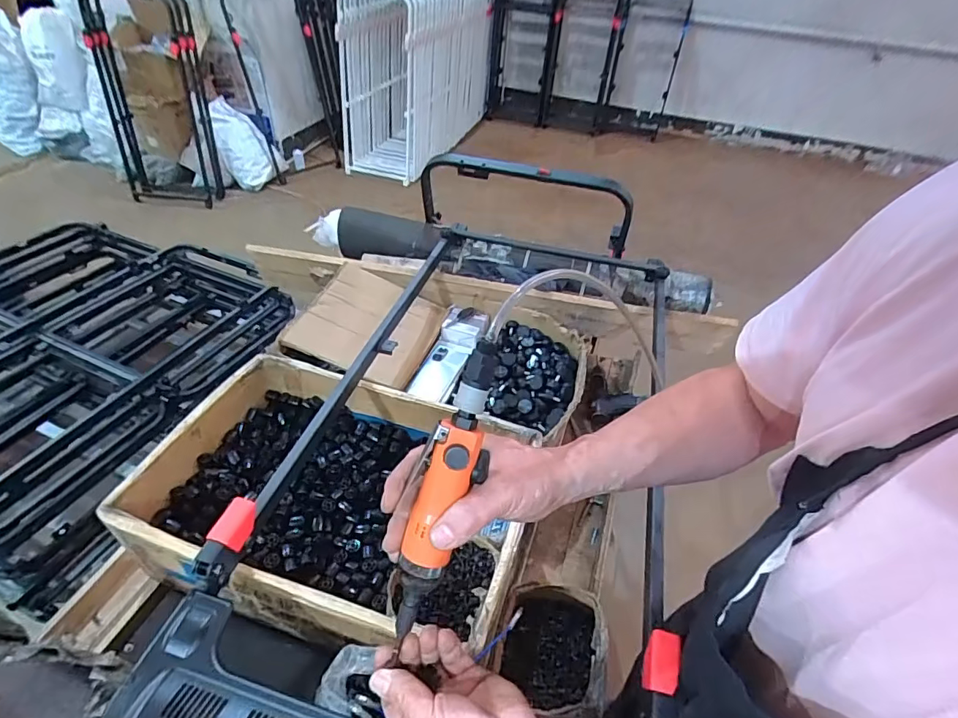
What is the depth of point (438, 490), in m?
0.387
